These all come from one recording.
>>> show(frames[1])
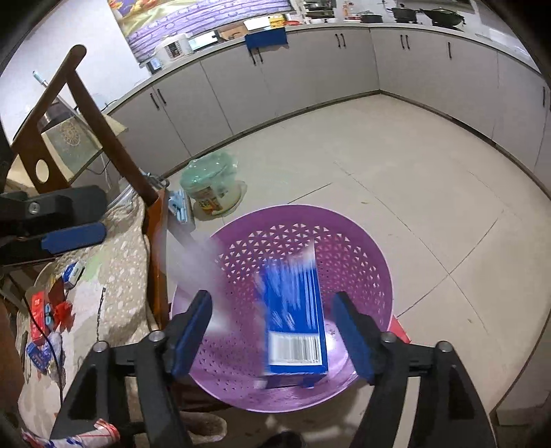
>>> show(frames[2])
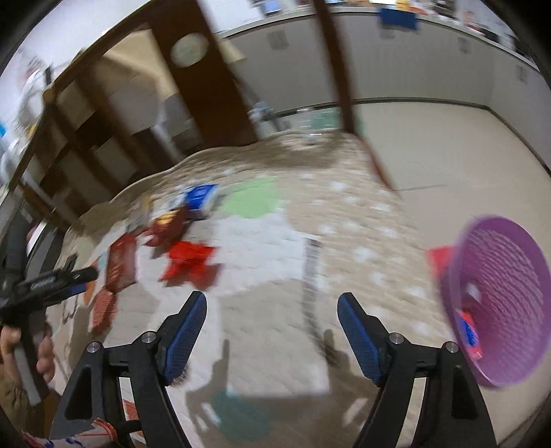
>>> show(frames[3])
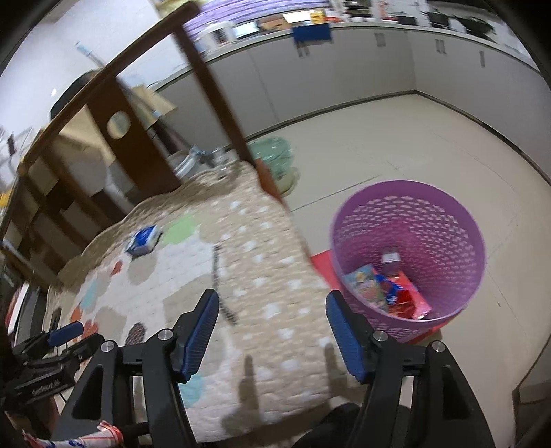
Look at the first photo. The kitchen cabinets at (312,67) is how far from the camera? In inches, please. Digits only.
48.3
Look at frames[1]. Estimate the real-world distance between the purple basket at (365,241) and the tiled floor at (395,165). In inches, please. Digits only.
34.9
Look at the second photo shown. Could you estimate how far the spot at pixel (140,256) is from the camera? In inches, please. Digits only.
11.1
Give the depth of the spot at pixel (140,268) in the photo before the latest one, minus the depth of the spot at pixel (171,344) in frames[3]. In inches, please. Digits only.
7.9
